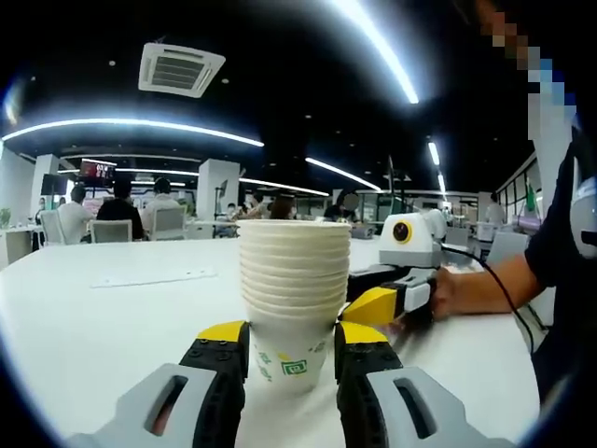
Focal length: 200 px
Prompt: Give me the depth of the point at (432,125). Answer in a sentence.
Response: From the lens, the point at (432,125) is about 245 cm away.

Prompt: Out of the point at (367,205) and the point at (164,188), which one is the farther away? Answer in a sentence.
Response: Between the point at (367,205) and the point at (164,188), the more distant from the lens is the point at (367,205).

Prompt: Could you estimate how far the point at (358,332) is from the camera? Answer in a sentence.
Response: The point at (358,332) sits 9 cm from the camera.

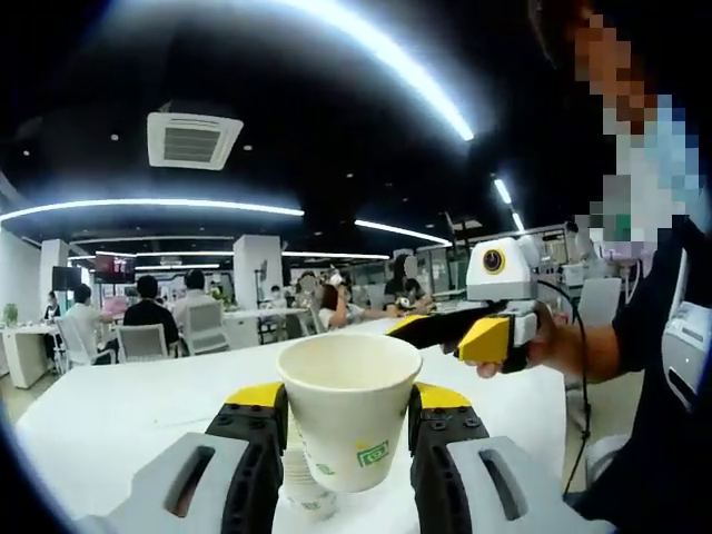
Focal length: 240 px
Prompt: Give me the depth of the point at (481,286). Answer in a sentence.
Response: From the lens, the point at (481,286) is about 22 cm away.

Prompt: Out of the point at (227,230) and the point at (244,178), which one is the farther away? Answer in a sentence.
Response: Between the point at (227,230) and the point at (244,178), the more distant from the lens is the point at (227,230).

Prompt: Could you estimate how far the point at (157,251) is from the camera? Answer in a sentence.
Response: The point at (157,251) sits 466 cm from the camera.

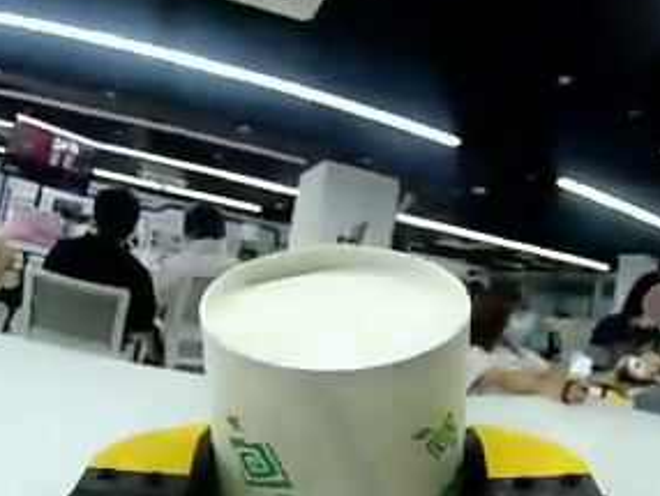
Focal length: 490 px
Prompt: Give me the depth of the point at (393,121). Answer in a sentence.
Response: From the lens, the point at (393,121) is about 425 cm away.

Prompt: Out of the point at (458,111) and the point at (238,218), which one is the farther away? Answer in a sentence.
Response: Between the point at (458,111) and the point at (238,218), the more distant from the lens is the point at (238,218).

Prompt: Could you estimate how far the point at (511,407) is from the camera? Answer in a sentence.
Response: The point at (511,407) sits 116 cm from the camera.

